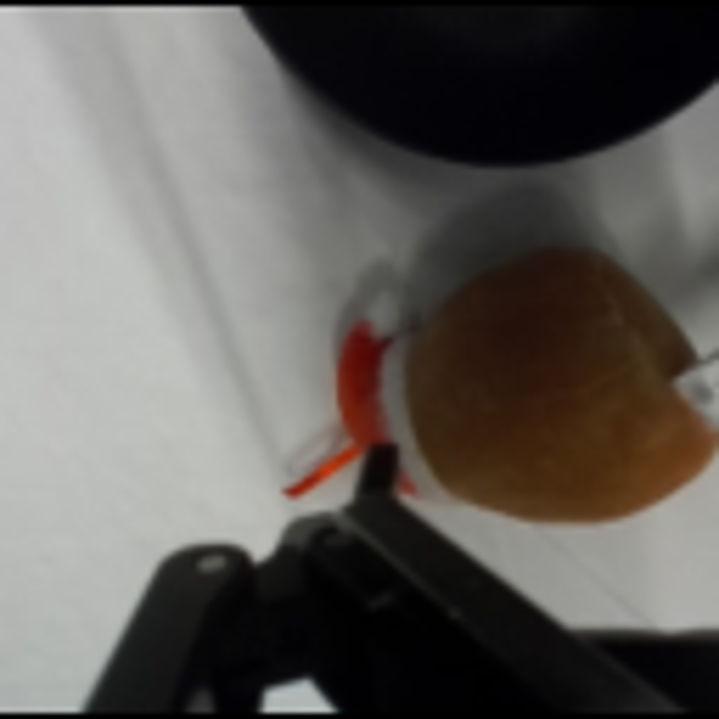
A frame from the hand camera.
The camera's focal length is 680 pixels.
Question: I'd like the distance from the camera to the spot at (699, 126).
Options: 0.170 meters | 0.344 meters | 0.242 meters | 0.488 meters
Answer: 0.242 meters

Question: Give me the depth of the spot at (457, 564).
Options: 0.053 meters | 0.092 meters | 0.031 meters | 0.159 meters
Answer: 0.092 meters

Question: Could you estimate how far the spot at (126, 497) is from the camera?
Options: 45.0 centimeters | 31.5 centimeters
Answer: 31.5 centimeters

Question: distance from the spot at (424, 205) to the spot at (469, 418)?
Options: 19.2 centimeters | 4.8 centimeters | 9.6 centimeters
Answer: 9.6 centimeters

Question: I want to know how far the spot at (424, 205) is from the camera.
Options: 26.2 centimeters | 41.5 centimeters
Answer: 26.2 centimeters

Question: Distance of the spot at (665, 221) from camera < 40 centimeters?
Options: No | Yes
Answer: Yes

